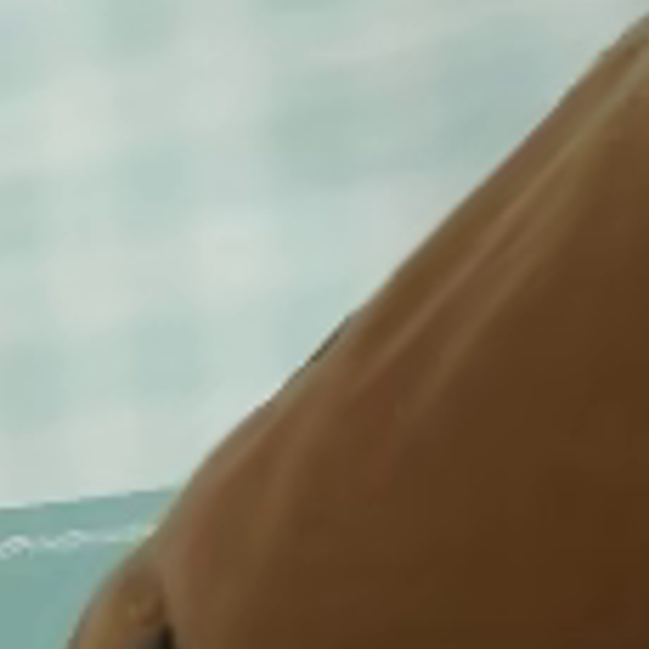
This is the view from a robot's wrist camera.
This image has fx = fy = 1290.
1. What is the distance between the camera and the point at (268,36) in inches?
22.6in.
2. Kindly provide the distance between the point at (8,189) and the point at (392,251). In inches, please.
7.7in.
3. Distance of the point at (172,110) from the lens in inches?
23.4in.
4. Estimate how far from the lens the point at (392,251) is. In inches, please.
22.0in.
